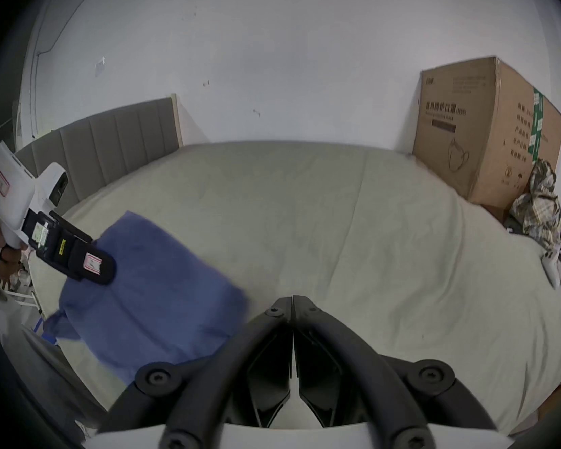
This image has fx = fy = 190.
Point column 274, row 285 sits twenty-four centimetres from the camera.
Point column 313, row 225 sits thirty-four centimetres from the camera.
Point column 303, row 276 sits twenty-five centimetres from the camera.
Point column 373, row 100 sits eighty centimetres from the camera.
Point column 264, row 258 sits twenty-eight centimetres from the camera.
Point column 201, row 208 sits forty-one centimetres from the camera.
